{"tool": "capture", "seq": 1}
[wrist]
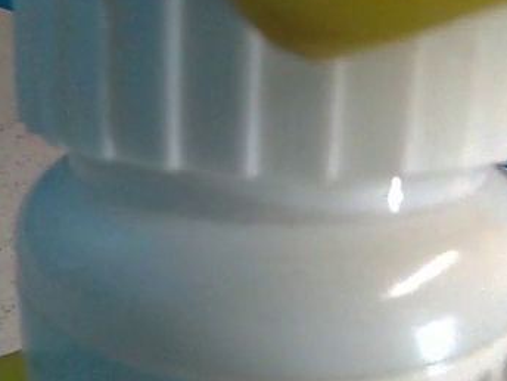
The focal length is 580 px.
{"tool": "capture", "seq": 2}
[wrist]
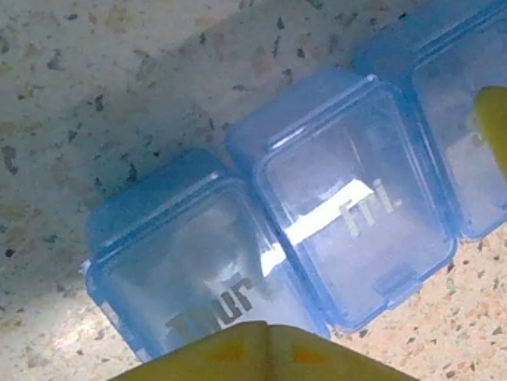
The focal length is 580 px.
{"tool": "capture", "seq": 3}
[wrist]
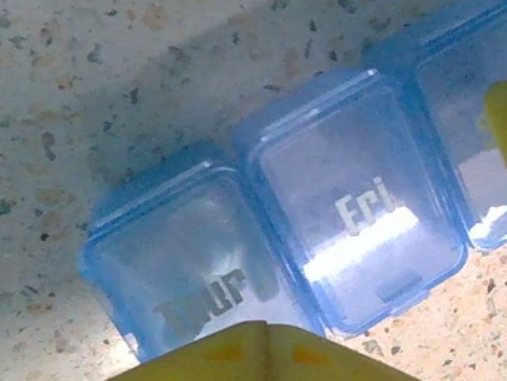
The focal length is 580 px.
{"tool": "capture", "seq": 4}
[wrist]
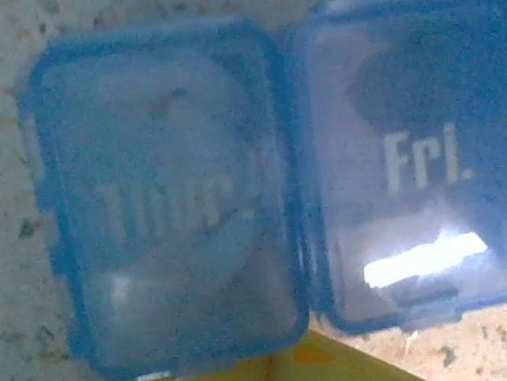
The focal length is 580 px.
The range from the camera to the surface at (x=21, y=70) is 8.0 cm.
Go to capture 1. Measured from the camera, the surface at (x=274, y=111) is 4.6 cm away.
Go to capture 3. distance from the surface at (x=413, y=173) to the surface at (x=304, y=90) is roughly 2.4 cm
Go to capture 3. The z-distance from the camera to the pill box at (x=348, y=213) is 9.6 cm.
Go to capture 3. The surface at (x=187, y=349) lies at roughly 8.3 cm from the camera.
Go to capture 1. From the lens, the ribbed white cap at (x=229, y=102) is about 4.6 cm away.
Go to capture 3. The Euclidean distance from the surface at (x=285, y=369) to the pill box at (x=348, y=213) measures 3.0 cm.
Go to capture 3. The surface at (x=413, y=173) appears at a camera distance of 9.7 cm.
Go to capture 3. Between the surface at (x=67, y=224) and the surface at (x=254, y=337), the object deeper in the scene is the surface at (x=67, y=224).
